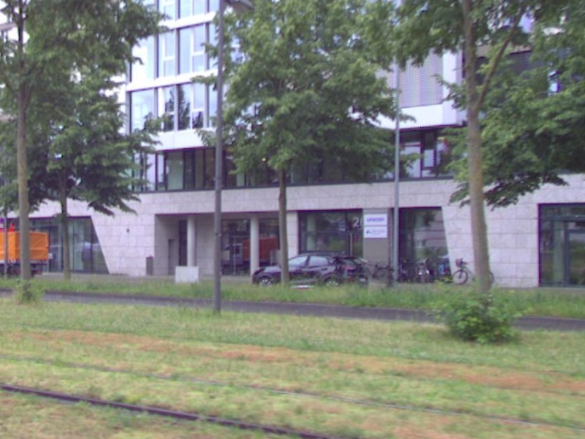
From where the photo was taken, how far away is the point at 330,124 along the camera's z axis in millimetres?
26317

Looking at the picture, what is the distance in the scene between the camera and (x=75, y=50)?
19780 millimetres

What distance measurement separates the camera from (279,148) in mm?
25475

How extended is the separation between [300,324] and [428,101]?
25.3m

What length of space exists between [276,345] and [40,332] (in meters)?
3.67

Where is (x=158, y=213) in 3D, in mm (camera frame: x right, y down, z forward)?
(-7604, -284, 47921)

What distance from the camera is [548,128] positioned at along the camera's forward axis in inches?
949

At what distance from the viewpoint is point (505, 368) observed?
9.50 m

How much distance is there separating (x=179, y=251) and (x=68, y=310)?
33619 millimetres

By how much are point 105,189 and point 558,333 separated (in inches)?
888

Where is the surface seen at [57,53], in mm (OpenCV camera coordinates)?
(-4940, -3446, 17426)

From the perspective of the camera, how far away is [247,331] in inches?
535

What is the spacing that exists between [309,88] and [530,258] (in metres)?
15.2

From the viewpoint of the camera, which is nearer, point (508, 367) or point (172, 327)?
point (508, 367)

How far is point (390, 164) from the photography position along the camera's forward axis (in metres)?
28.0

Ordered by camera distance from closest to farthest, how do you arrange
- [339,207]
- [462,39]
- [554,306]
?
[462,39]
[554,306]
[339,207]

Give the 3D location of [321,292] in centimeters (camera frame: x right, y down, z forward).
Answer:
(75, 202, 2511)

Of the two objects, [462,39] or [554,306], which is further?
[554,306]

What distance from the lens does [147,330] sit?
42.9 feet

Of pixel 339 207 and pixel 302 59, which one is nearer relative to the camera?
pixel 302 59

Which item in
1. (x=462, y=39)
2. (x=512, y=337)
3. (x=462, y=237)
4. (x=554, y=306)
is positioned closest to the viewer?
(x=512, y=337)

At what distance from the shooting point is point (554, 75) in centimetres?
2621

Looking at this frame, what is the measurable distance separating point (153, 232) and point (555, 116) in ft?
91.4
